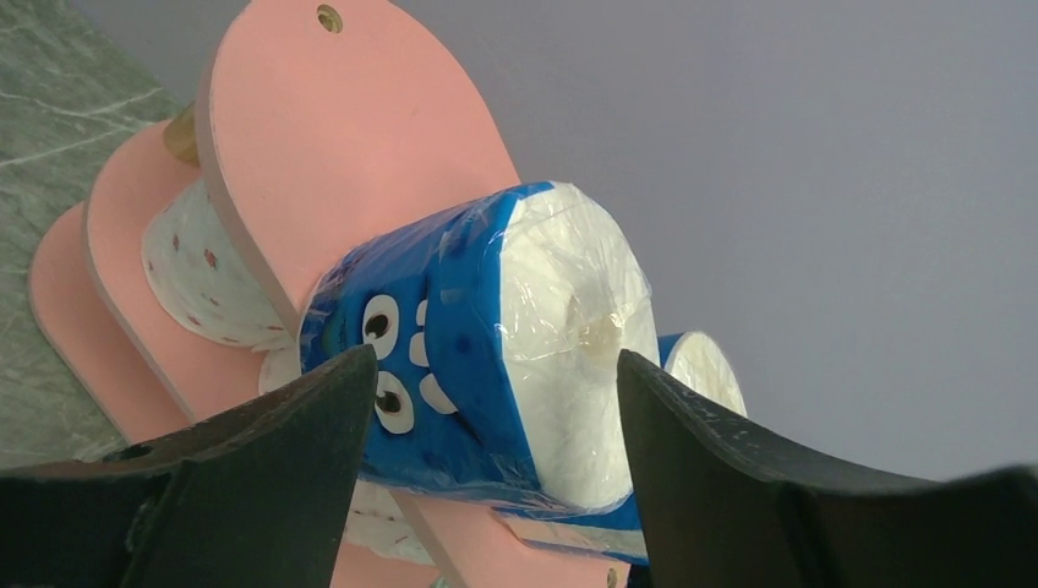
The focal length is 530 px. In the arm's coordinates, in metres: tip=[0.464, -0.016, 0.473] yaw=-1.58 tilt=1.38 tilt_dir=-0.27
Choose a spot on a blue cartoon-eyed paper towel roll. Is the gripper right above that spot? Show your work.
Blue cartoon-eyed paper towel roll: at (491, 299)
Where the gripper would land: (496, 359)
Gap right in the image ≈ -0.009 m
Gap up in the image ≈ 0.014 m
Image right, in the arm's axes = (cos(yaw), sin(yaw)) = (cos(-1.58), sin(-1.58)) = (-0.009, -1.000)
Image up, in the arm's axes = (-sin(yaw), cos(yaw)) = (1.000, -0.009)
Move = gap right · image right + gap up · image up = -0.009 · (-0.009, -1.000) + 0.014 · (1.000, -0.009) = (0.014, 0.009) m
New position = tip + move = (0.464, -0.016) + (0.014, 0.009) = (0.478, -0.007) m
Distance to move = √(0.014² + 0.009²) = 0.017 m
Lined up (within 0.02 m)? 0.017 < 0.02, so yes
